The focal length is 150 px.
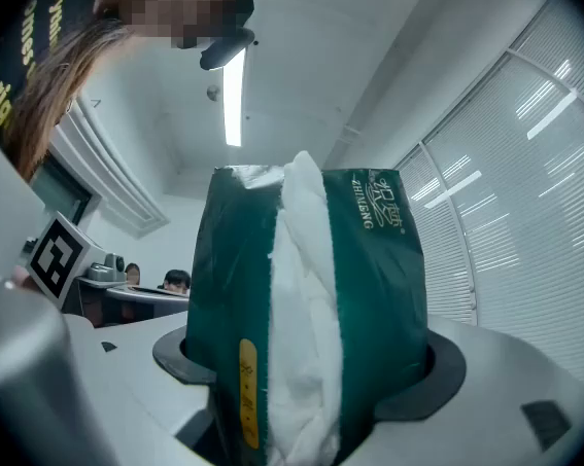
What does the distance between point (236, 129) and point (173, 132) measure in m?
1.388

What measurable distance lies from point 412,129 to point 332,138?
4.098 ft

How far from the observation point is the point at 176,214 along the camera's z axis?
222.3cm

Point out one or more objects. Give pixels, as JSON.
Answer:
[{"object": "green tissue packet", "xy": [374, 294]}]

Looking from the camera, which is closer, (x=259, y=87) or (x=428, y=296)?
(x=428, y=296)

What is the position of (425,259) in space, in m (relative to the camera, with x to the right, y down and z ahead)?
(0.945, 0.196, 0.881)

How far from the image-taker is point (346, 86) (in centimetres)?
135.9

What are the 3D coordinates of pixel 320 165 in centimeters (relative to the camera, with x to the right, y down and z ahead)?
(49.9, -119.7, 256.8)

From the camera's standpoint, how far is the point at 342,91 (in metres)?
1.418

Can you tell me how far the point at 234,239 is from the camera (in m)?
0.062

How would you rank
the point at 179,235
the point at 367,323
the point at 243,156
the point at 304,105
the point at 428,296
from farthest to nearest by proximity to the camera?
1. the point at 243,156
2. the point at 179,235
3. the point at 304,105
4. the point at 428,296
5. the point at 367,323

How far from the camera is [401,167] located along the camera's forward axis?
1.192m

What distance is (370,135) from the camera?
1.679 meters

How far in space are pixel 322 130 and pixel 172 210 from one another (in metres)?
2.671

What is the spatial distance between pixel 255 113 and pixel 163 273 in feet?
8.571

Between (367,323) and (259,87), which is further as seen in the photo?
(259,87)

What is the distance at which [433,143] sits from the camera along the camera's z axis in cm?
83.8

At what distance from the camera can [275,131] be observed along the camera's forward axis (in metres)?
2.061
